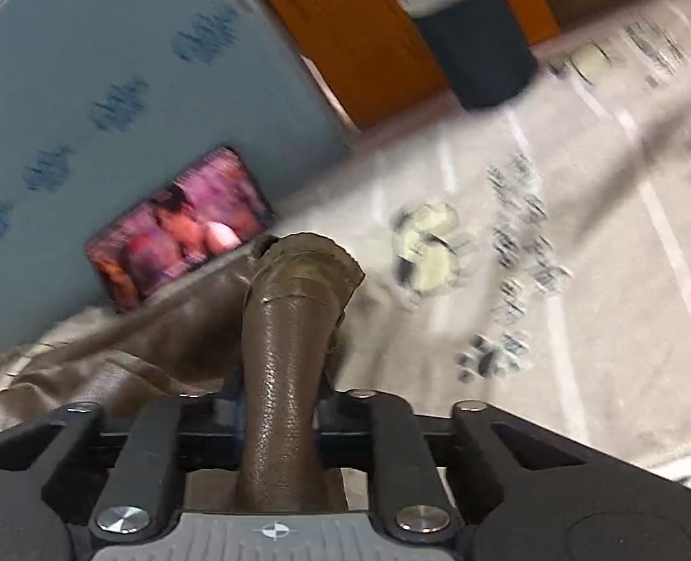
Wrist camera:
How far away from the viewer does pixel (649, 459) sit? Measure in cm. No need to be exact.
Estimated at 11 centimetres.
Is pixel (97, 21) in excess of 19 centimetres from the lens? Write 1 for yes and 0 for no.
1
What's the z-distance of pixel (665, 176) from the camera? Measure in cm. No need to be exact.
Depth: 17 centimetres.
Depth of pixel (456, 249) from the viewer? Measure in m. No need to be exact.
I'd estimate 0.20 metres.
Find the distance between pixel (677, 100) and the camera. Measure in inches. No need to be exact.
7 inches from the camera.
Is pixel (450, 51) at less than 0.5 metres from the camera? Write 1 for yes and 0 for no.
1
